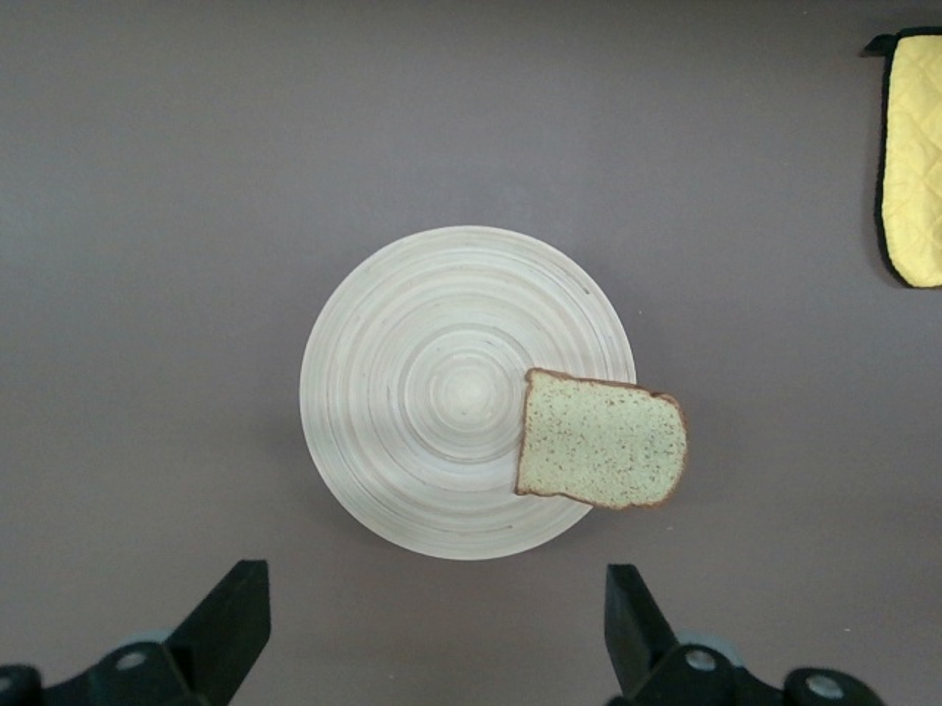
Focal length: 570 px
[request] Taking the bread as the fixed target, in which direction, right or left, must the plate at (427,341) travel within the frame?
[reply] right
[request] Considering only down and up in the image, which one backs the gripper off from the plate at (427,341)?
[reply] down
